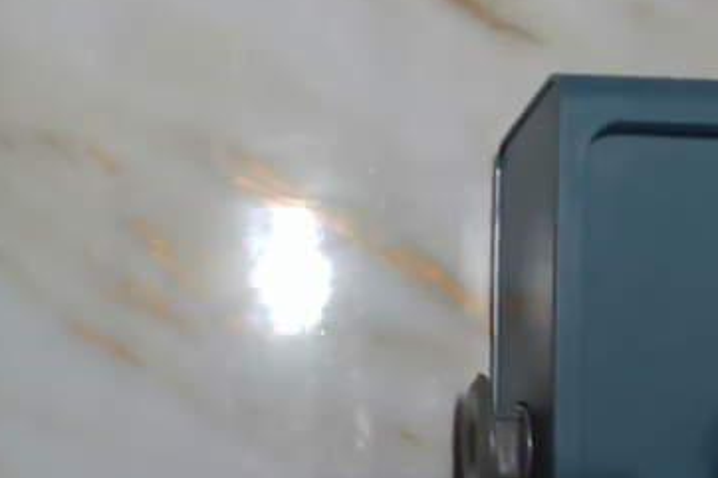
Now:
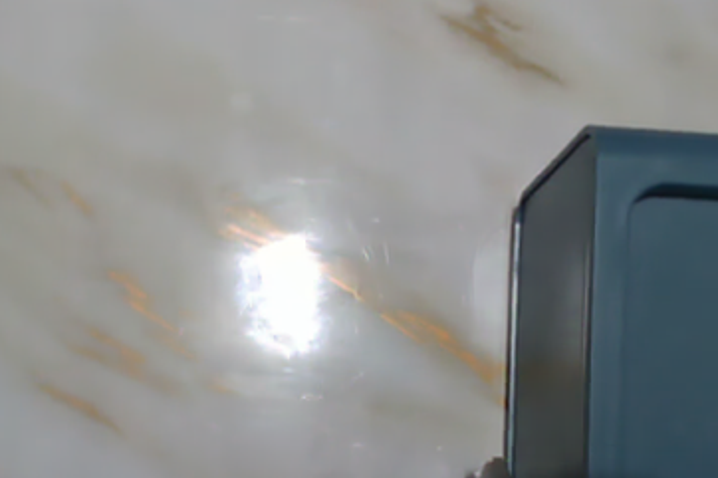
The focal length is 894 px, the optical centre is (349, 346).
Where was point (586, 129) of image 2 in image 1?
[551, 77]
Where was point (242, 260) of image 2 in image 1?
[252, 211]
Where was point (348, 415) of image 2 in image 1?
[350, 347]
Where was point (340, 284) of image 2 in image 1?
[339, 230]
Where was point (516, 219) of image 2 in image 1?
[497, 165]
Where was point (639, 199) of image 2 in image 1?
[598, 136]
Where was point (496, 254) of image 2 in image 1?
[480, 199]
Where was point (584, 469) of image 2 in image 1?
[554, 371]
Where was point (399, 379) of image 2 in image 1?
[395, 314]
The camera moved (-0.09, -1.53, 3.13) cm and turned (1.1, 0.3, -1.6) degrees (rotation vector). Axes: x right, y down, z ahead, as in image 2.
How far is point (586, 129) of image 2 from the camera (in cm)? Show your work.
Match in image 1: (551, 77)
Lens distortion: small
Without the rotation = (551, 77) rotated by (-1.1, -0.3, 1.6) degrees = (552, 102)
Parallax in x = 552 − 586 = -34 px
Pixels from centre = 552 − 349 = 203 px
Depth = (focal length × move right − pixels from centre × move ahead) / parallax = (894 × (-0.09) − 203 × 3.13) / (-34) = (-80.46 − 635.39) / (-34) = -715.85 / (-34) = 21.1 cm
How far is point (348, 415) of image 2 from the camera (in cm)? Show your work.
Match in image 1: (350, 347)
Lens distortion: small
Without the rotation = (350, 347) rotated by (-1.1, -0.3, 1.6) degrees = (345, 364)
Parallax in y = 364 − 415 = -51 px
Pixels from centre = 364 − 346 = 18 px
Depth = (focal length × move down − pixels from centre × move ahead) / parallax = (894 × (-1.53) − 18 × 3.13) / (-51) = (-1367.82 − 56.34) / (-51) = -1424.16 / (-51) = 27.9 cm
